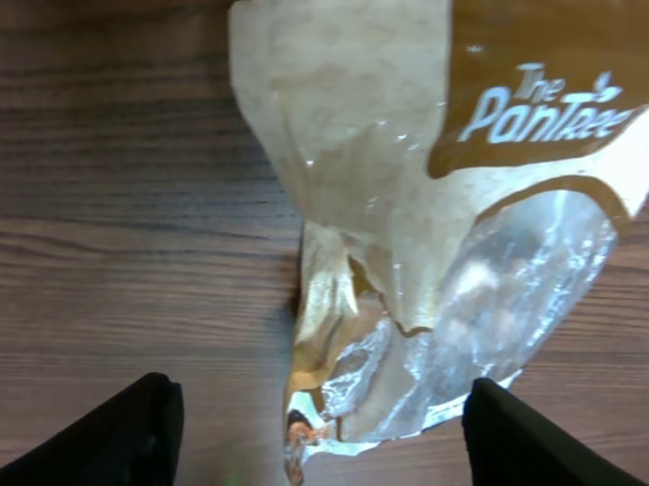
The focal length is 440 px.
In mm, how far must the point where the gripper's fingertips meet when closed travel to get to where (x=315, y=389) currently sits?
74

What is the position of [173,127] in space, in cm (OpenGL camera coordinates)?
(-4.5, 3.5, -13.1)

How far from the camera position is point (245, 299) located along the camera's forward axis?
182mm

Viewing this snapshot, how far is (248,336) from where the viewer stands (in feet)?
0.66

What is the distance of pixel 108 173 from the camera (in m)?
0.14

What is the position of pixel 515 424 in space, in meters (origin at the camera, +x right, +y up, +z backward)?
(0.032, -0.030, -0.073)

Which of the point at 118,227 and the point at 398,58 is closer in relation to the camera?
the point at 398,58

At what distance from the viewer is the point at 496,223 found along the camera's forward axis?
0.13 meters

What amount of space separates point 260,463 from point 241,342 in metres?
0.13

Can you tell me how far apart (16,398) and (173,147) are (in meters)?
0.17

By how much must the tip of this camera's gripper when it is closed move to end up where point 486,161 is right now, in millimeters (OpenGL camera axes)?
(41, 54, -11)

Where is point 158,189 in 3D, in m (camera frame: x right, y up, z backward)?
(-0.055, 0.018, -0.145)

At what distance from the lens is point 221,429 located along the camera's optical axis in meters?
0.26

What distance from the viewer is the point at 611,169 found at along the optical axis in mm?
134

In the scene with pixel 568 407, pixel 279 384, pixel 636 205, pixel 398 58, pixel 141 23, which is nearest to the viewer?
pixel 398 58

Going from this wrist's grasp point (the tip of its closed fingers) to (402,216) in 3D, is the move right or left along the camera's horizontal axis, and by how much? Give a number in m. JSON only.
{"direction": "right", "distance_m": 0.021}

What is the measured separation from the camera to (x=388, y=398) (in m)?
0.16

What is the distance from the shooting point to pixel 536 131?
0.10 meters

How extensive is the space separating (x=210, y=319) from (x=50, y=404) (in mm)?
112

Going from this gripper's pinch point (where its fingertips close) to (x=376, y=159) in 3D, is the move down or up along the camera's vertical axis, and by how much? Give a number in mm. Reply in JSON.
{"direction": "up", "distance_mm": 52}

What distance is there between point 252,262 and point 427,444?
19.8 centimetres

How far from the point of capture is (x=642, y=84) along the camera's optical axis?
4.09 inches

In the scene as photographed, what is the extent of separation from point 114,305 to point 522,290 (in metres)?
0.16

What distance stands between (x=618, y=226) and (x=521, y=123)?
8.1 cm

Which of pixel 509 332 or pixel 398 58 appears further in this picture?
pixel 509 332

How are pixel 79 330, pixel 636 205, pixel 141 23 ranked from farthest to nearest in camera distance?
pixel 79 330 > pixel 636 205 > pixel 141 23

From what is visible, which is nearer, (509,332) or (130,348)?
(509,332)
